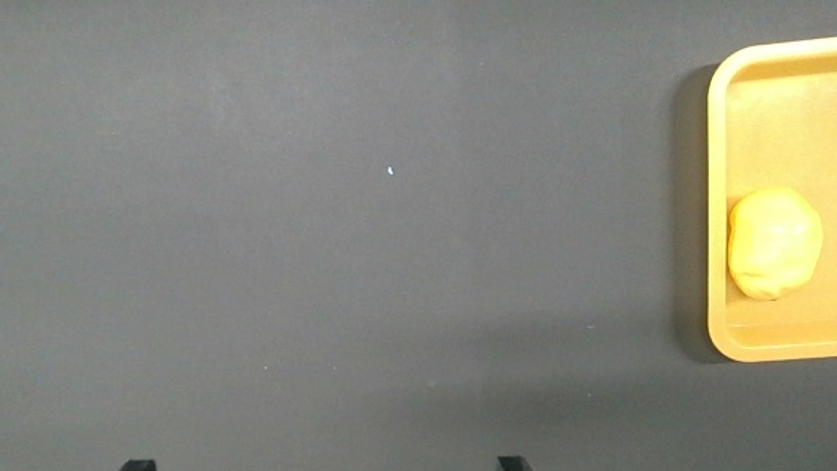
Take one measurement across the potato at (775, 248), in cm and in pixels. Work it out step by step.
Real span ≈ 9.1 cm
Endpoints: (775, 188), (775, 300)
Span in the image = 300 − 188 = 112 px
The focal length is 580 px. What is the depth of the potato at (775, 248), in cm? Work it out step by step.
Depth = focal length × real span / span in the image = 580 × 9.1 / 112 = 47.1 cm
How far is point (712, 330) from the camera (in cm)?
49.5
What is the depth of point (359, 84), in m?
0.507
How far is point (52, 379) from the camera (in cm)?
57.0
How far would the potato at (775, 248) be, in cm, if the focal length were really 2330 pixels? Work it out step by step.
Depth = focal length × real span / span in the image = 2330 × 9.1 / 112 = 189.3 cm
